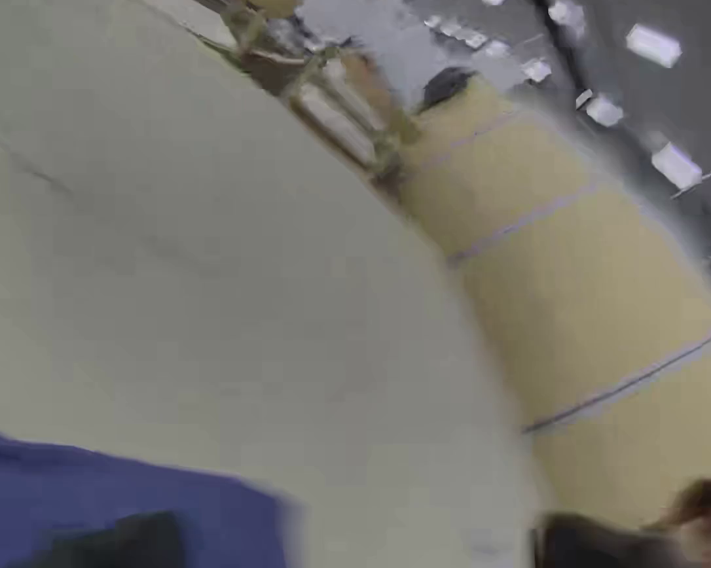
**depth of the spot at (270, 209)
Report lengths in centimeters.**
60 centimetres

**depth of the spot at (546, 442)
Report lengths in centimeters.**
120 centimetres

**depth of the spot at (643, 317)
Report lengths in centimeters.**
118 centimetres

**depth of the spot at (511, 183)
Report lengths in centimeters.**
203 centimetres

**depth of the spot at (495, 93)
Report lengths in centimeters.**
266 centimetres

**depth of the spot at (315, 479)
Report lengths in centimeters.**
35 centimetres

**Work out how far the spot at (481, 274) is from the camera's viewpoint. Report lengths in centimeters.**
183 centimetres

